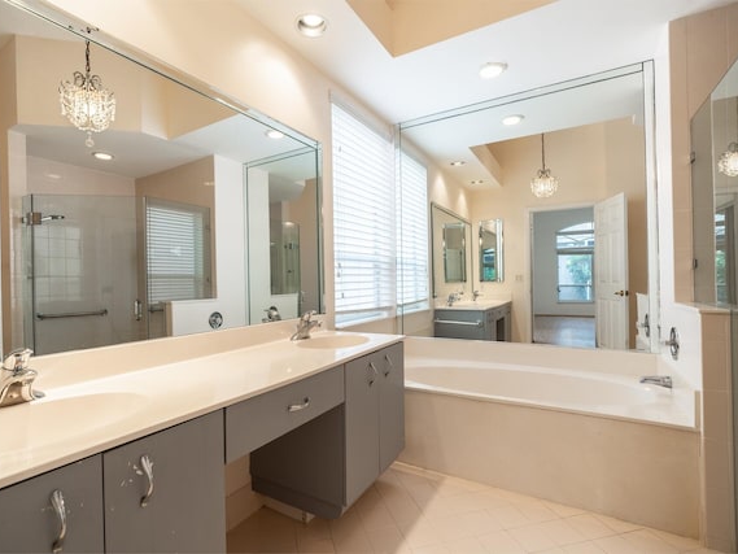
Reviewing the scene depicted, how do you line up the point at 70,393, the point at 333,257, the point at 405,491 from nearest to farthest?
the point at 70,393 → the point at 405,491 → the point at 333,257

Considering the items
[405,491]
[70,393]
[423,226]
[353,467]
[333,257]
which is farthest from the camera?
[423,226]

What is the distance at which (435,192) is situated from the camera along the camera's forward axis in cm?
350

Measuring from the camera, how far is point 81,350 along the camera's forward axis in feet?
3.69

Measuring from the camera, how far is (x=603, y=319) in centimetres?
274

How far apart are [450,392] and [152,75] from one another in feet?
7.09

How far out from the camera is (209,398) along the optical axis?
0.96 meters

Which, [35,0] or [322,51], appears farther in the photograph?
[322,51]

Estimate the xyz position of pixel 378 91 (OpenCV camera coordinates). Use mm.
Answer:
(62, -1349, 2622)

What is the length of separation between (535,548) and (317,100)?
2633 mm

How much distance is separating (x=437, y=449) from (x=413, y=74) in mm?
2405

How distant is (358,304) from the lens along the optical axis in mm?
2720

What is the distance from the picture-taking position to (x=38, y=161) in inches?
42.0

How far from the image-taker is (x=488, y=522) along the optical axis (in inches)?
69.6

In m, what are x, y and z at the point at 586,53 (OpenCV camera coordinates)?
(1.33, -1.37, 2.26)

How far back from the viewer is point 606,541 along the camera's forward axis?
1.65 m

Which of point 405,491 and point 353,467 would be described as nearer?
point 353,467

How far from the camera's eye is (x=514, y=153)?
308 cm

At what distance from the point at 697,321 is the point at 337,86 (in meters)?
2.41

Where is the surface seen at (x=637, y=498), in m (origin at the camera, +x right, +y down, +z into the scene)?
(1.28, 1.06, 1.77)

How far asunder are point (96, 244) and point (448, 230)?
2.81 m

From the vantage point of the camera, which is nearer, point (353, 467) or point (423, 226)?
point (353, 467)

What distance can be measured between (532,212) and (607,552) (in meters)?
2.26
